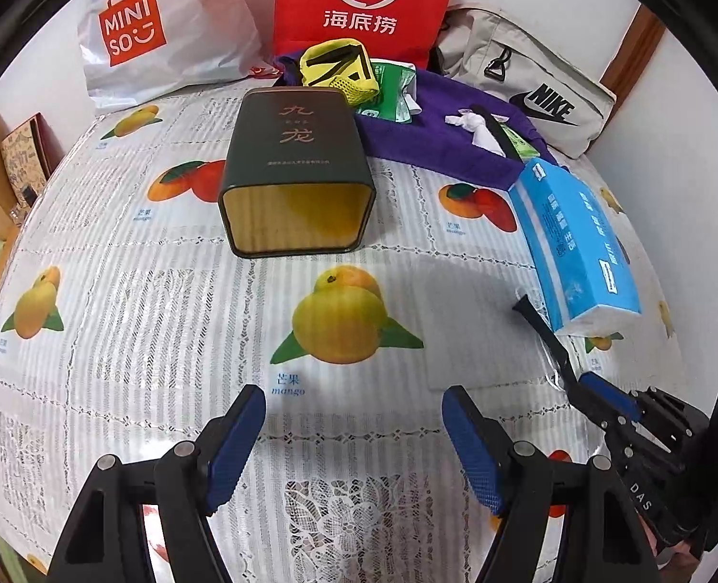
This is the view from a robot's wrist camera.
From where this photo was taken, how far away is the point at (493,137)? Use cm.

27.4

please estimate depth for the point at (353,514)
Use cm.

11.8

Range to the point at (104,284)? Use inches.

5.8

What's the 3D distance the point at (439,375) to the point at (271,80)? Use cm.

39.5

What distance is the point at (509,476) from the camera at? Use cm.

6.1

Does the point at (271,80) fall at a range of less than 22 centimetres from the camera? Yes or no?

No

